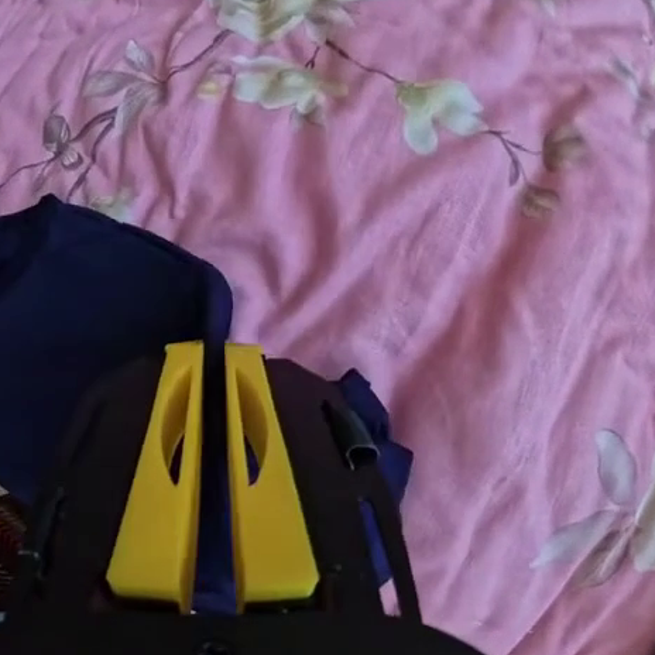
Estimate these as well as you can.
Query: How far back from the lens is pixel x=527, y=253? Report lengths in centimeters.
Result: 19.1
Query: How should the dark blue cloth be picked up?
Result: Pinch a fold and lift gently
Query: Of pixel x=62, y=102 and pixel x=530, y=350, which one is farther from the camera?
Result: pixel x=62, y=102
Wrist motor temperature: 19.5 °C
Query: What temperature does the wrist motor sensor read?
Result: The wrist motor sensor reads 19.5 °C.
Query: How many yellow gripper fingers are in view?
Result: Two
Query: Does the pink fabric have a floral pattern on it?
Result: Yes, the pink fabric has a floral pattern.
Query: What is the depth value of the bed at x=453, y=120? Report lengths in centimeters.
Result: 19.8
